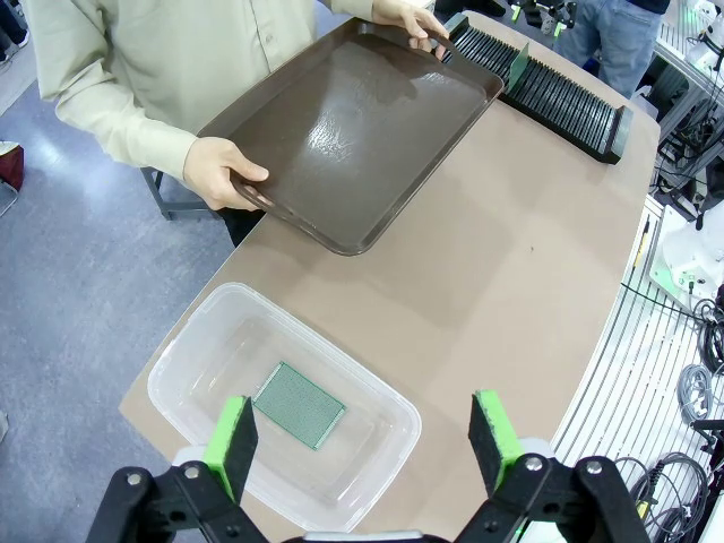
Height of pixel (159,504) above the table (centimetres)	50.6
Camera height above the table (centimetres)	60.3
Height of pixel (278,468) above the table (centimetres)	0.0
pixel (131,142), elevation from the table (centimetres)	21.9
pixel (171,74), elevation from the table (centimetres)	22.1
